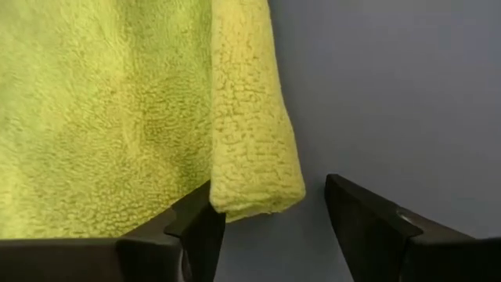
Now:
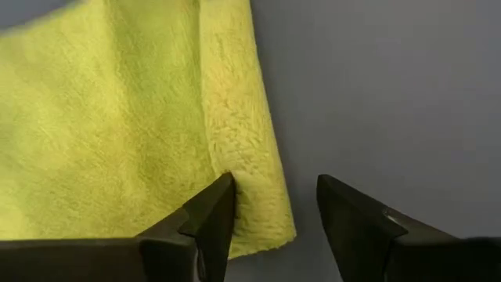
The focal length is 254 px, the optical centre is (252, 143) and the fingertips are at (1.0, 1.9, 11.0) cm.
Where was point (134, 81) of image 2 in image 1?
[138, 43]
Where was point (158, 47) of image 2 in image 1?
[164, 10]
